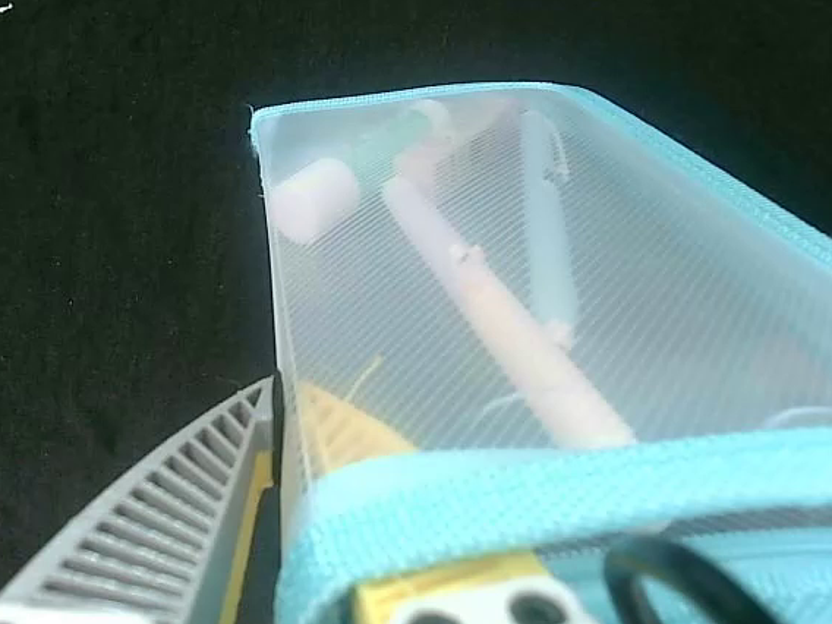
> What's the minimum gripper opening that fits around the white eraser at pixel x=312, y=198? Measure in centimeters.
A gripper closing on the white eraser at pixel x=312, y=198 needs an opening of about 3.7 centimeters.
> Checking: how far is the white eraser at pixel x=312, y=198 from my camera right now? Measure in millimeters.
The white eraser at pixel x=312, y=198 is at a depth of 258 millimeters.
